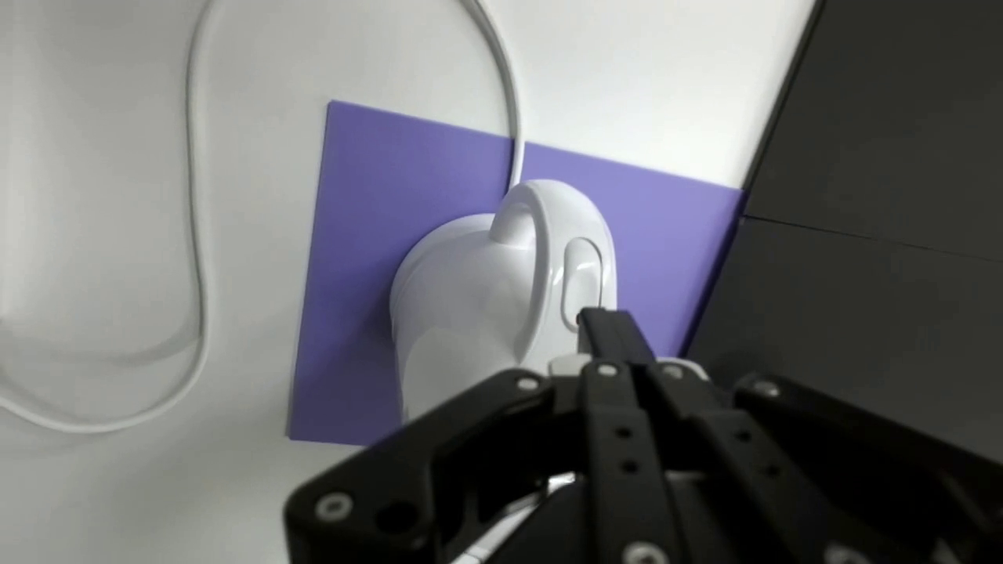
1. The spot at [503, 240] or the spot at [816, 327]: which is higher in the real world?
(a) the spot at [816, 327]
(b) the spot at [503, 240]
(b) the spot at [503, 240]
